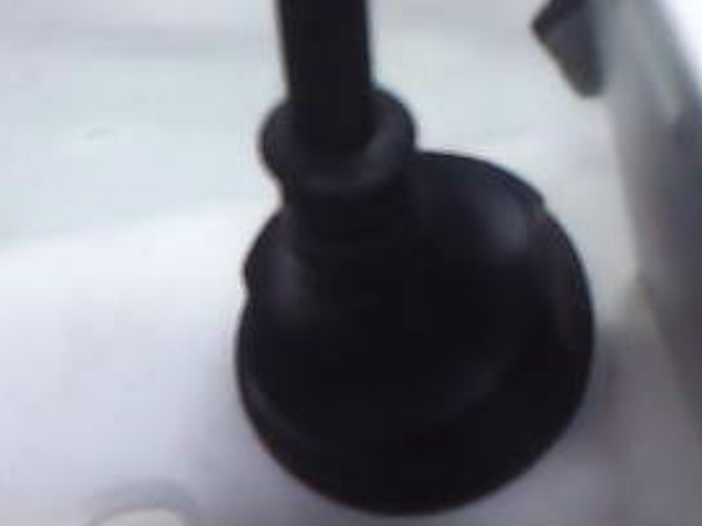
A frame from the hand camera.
> what depth is the black round plug at <409, 328> at
A) 11.2 in
B) 6.7 in
C) 4.0 in
D) 18.7 in
C
> the depth at point <396, 279>?
A) 1.9 in
B) 3.8 in
B
> I want the one farther from the camera, point <11, 174> or point <205, 272>.
A) point <11, 174>
B) point <205, 272>
A
> So how far away from us is point <349, 168> in this picture?
A) 1.8 in
B) 3.4 in
B
> which is deeper point <6, 277> or point <148, 109>
A) point <148, 109>
B) point <6, 277>
A
> How much is the distance from point <349, 168> to the black round plug at <409, 328>? [inches]
0.8 in
